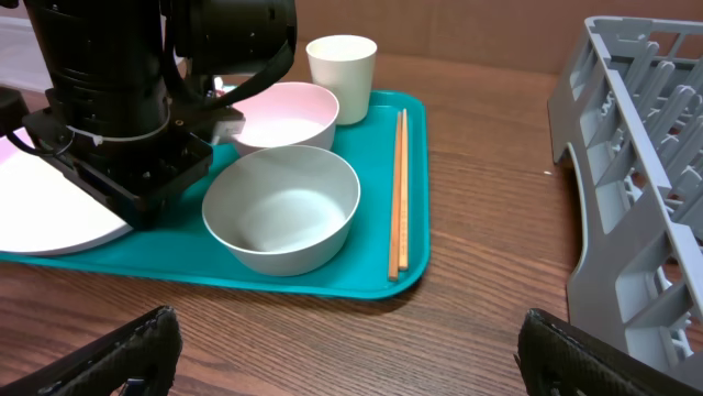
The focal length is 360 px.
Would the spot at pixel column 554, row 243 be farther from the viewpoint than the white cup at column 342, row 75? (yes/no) No.
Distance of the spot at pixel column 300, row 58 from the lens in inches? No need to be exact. 24 inches.
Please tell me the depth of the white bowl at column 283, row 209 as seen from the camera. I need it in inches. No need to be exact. 13 inches.
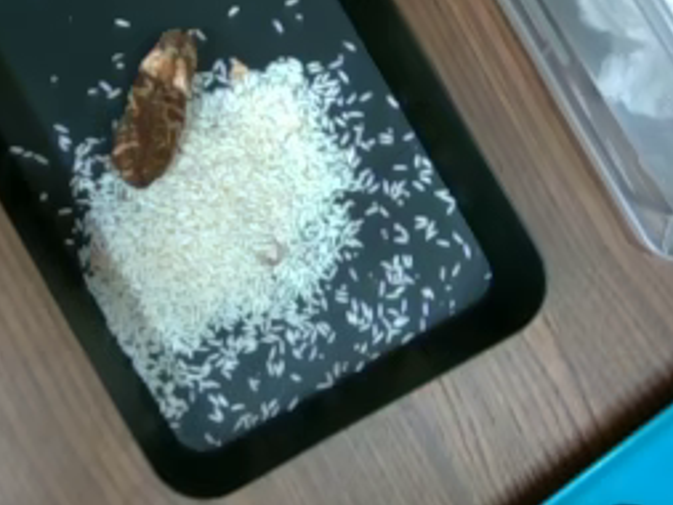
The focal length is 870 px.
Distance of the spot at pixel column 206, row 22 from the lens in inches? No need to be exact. 16 inches.
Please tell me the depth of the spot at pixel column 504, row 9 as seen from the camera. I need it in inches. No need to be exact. 17 inches.
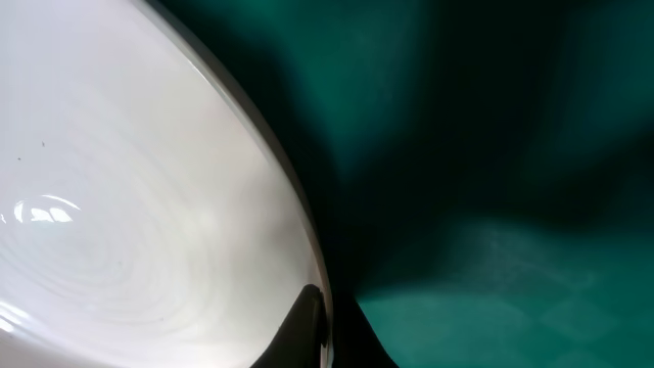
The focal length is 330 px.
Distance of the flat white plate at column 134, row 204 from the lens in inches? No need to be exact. 4 inches.
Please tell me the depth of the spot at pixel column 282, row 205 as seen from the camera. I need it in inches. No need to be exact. 4 inches.
